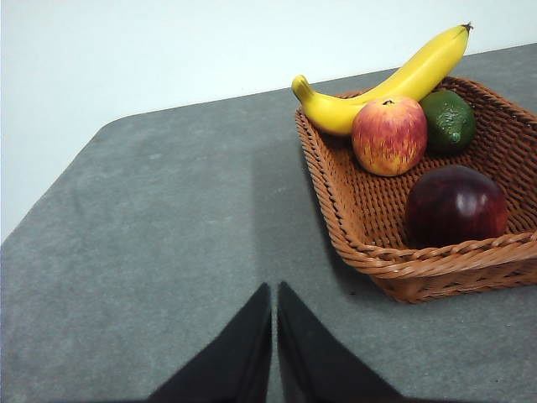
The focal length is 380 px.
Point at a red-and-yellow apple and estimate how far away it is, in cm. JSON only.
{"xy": [389, 135], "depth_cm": 34.0}
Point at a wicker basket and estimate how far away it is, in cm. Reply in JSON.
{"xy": [436, 264], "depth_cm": 20.4}
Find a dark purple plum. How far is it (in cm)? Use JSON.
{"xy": [456, 206], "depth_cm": 24.3}
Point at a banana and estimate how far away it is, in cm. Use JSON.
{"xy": [394, 80], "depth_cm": 40.6}
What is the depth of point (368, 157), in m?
0.36
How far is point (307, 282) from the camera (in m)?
0.29
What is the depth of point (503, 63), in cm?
63.9
